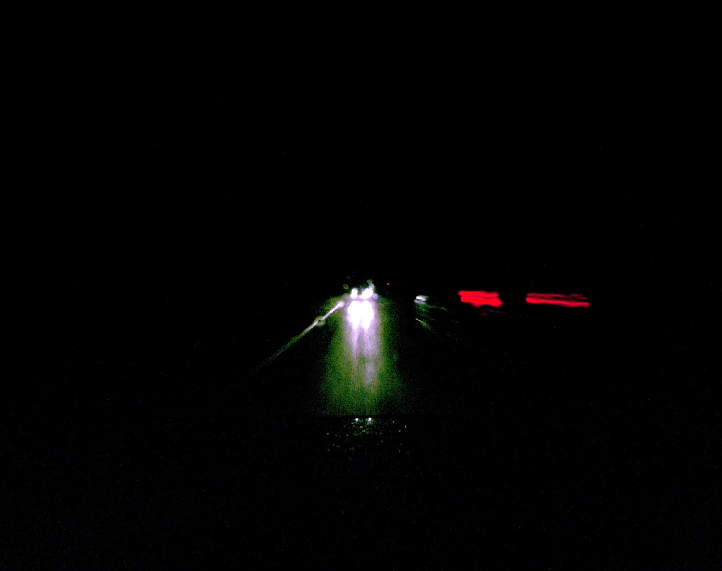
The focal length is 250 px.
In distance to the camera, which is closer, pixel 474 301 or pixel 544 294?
pixel 544 294

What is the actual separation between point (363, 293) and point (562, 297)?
27.9 meters

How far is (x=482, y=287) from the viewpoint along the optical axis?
17.2 feet

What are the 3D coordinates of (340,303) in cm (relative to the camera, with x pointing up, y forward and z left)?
(-142, 2421, 211)

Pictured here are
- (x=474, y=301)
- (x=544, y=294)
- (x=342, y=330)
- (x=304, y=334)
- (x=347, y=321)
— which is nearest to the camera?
(x=544, y=294)

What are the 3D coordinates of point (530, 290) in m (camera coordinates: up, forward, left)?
(-0.04, 4.04, -2.68)

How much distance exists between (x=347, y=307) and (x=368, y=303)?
187 inches

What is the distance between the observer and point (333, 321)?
12.3 m

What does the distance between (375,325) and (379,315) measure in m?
3.63

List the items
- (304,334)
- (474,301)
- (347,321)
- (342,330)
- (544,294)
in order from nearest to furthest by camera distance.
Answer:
1. (544,294)
2. (474,301)
3. (304,334)
4. (342,330)
5. (347,321)

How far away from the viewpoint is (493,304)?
4.74m

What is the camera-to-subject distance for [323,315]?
44.6ft

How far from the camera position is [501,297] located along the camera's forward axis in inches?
177

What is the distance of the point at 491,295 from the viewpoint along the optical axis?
191 inches

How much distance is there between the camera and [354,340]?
790cm

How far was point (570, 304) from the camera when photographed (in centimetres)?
406

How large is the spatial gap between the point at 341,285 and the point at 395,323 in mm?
66149

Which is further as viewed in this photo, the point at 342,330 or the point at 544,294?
the point at 342,330

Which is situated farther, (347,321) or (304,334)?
(347,321)

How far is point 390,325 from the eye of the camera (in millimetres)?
10644

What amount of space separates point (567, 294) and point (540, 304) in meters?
0.51

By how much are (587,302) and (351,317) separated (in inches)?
431

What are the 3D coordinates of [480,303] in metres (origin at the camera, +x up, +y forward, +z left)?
(-0.31, 5.25, -2.45)
